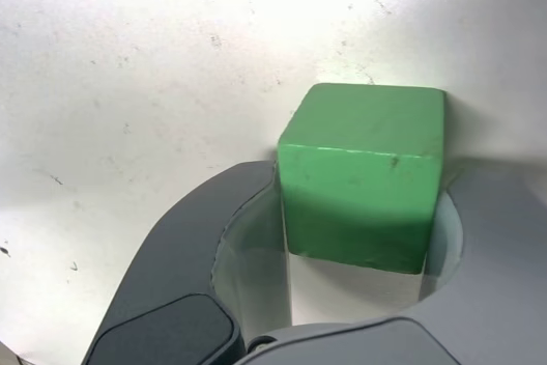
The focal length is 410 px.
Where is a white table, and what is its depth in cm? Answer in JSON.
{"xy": [106, 87], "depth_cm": 15.9}
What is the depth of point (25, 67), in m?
0.165
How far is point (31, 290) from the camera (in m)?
0.301
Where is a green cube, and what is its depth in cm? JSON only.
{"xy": [364, 175], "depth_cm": 9.7}
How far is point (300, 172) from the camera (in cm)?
10.3
